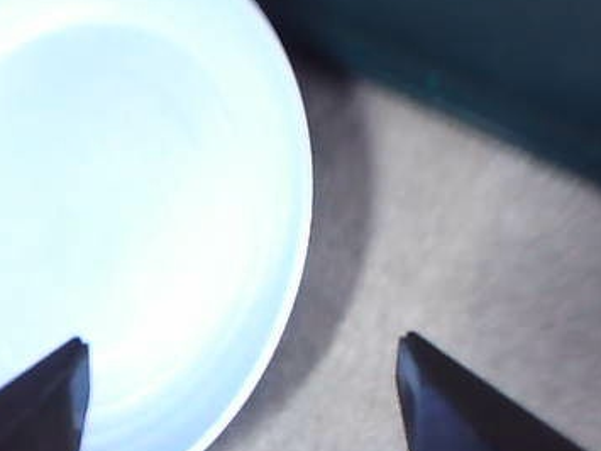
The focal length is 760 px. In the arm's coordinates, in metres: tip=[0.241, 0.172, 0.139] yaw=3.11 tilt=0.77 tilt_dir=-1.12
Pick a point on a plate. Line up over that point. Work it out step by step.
Plate: pixel (61, 151)
Spot straight below the gripper: (396, 381)
Gap right in the image: about -0.116 m
Gap up in the image: about 0.080 m
Image right, in the arm's axes = (cos(yaw), sin(yaw)) = (cos(3.11), sin(3.11)) = (-1.000, 0.032)
Image up, in the arm's axes = (-sin(yaw), cos(yaw)) = (-0.032, -1.000)
Move = gap right * image right + gap up * image up = -0.116 * (-1.000, 0.032) + 0.080 * (-0.032, -1.000) = (0.113, -0.084) m
Target = tip + move = (0.241, 0.172) + (0.113, -0.084) = (0.354, 0.088) m
Distance to move = sqrt(0.113^2 + (-0.084)^2) = 0.141 m
Lined up already (within 0.02 m)? 0.141 >= 0.02, so no
